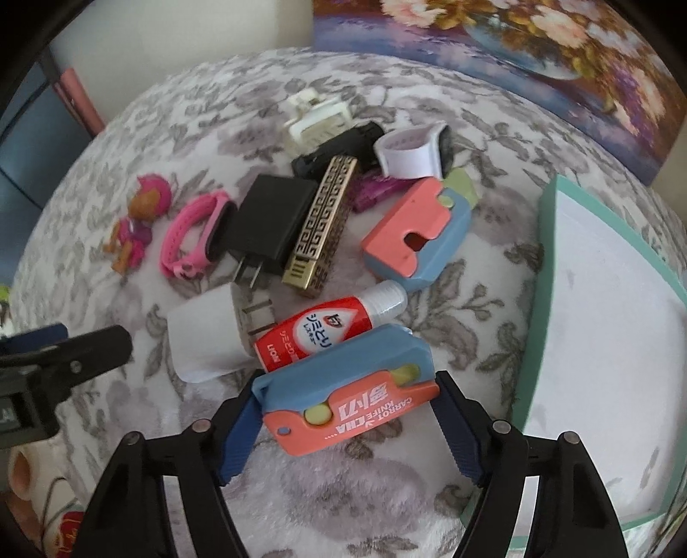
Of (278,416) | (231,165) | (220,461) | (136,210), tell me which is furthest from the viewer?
(231,165)

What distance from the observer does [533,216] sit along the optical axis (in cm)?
15.3

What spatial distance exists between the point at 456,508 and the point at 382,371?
9.8 centimetres

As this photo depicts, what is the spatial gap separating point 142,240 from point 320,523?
228 mm

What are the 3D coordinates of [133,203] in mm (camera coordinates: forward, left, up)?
(145, 168, 78)

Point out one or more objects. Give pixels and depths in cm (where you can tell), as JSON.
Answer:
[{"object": "white clip", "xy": [317, 115], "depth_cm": 15.1}, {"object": "bronze lighter", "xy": [322, 227], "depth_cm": 12.9}, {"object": "white watch band", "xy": [411, 155]}, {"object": "black charger", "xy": [266, 223], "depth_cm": 13.0}, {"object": "flower painting", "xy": [515, 47]}, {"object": "white charger", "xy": [206, 338], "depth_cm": 11.3}]

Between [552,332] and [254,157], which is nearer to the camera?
[552,332]

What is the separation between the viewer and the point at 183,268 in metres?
0.139

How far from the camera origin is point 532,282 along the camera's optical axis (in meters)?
0.139

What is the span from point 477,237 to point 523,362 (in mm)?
81

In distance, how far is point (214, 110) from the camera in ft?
0.749

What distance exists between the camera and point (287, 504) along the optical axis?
0.353ft

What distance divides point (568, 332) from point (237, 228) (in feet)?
0.685

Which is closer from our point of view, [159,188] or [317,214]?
[317,214]

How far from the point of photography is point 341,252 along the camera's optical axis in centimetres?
15.1

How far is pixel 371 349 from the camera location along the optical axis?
0.312ft

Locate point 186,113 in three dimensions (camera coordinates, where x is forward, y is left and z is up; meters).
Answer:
(0.240, 0.221, 0.259)

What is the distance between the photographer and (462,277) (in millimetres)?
142
